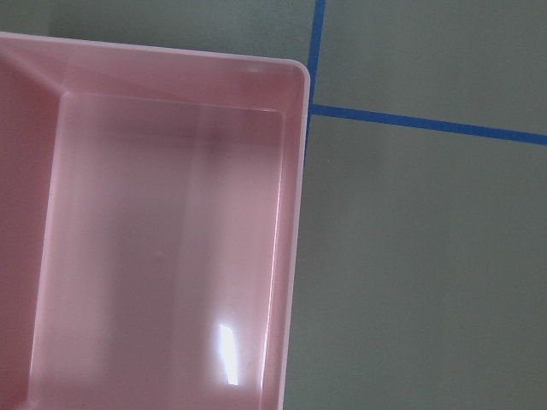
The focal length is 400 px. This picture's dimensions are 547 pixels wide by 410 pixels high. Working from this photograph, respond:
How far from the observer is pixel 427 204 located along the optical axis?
395 millimetres

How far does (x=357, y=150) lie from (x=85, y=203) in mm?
271

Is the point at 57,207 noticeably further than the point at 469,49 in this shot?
No

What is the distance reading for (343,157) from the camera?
394 mm

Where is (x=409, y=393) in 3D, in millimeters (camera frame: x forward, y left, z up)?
(387, -133, -186)

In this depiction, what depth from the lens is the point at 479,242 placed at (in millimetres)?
395

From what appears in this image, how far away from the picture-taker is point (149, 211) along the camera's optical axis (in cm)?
38.3

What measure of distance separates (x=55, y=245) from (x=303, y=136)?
0.264 meters

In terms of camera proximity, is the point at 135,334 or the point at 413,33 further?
the point at 413,33

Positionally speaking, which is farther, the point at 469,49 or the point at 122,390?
the point at 469,49

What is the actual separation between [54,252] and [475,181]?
16.51 inches

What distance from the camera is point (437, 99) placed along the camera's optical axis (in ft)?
1.313

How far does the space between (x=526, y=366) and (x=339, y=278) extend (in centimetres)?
20.8

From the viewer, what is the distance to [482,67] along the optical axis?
0.403m

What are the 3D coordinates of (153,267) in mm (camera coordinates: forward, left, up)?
(381, 117, -62)

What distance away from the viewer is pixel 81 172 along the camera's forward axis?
38.1 centimetres

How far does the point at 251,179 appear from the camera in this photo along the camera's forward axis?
388mm

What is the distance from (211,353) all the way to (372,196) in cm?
21.9

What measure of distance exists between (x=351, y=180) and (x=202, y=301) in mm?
188

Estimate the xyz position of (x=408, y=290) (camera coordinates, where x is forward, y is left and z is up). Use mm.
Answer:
(391, -133, -86)

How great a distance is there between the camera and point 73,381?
374 millimetres
